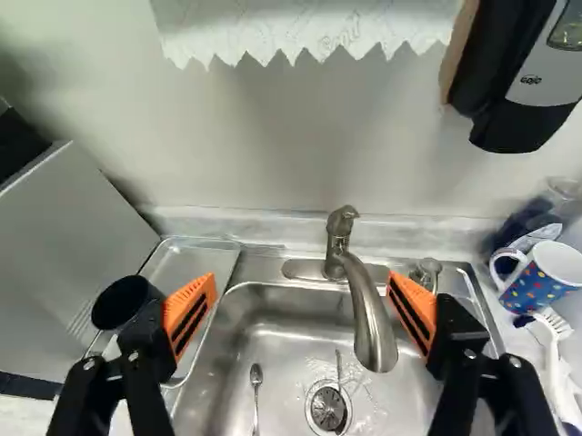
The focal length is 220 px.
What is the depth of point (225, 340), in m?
0.556
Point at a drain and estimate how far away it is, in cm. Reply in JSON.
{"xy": [327, 410], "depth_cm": 52.0}
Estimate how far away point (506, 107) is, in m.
0.237
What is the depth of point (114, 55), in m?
0.333
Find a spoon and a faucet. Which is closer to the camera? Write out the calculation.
Spoon: pixel (255, 383), depth ≈ 55.6 cm
Faucet: pixel (368, 314), depth ≈ 26.4 cm
Comparison: 26.4 < 55.6
Closer to the camera: faucet
